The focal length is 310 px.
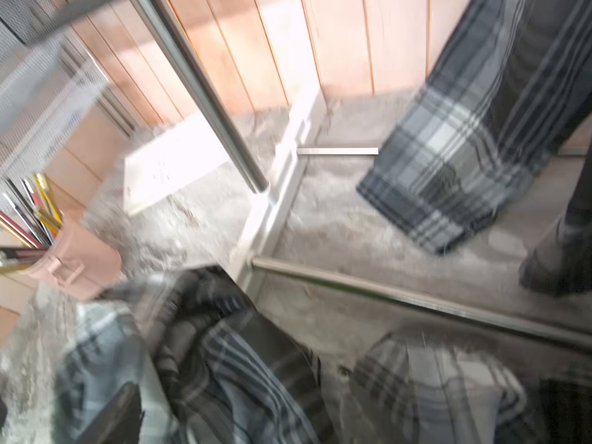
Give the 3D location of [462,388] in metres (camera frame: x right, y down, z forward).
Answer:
(0.081, 0.078, 0.172)

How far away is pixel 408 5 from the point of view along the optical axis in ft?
1.321

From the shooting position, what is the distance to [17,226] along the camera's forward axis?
389 mm

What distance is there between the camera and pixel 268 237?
0.374 metres

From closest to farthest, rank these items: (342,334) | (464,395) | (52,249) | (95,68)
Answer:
1. (464,395)
2. (342,334)
3. (52,249)
4. (95,68)

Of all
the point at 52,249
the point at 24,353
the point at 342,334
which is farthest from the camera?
the point at 24,353

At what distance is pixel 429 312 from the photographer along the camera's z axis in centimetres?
30.4

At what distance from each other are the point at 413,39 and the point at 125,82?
55.2 cm

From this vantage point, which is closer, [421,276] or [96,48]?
[421,276]

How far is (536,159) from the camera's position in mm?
276

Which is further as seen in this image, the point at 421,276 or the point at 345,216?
the point at 345,216

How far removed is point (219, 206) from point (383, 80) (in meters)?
0.301

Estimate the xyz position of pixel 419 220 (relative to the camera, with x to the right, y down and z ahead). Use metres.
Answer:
(0.123, -0.001, 0.347)

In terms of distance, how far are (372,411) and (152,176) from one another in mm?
578

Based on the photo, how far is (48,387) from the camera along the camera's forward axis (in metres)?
0.393

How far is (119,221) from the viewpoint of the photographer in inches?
21.25

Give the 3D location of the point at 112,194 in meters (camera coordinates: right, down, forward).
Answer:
(-0.397, -0.057, 0.603)

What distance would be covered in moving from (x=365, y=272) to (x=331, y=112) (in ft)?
0.863

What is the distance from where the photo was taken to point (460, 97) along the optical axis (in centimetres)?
29.7

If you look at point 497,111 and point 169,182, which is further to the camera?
point 169,182

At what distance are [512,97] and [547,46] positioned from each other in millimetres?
36

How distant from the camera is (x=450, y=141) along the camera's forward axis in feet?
1.029

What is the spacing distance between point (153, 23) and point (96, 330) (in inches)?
8.19
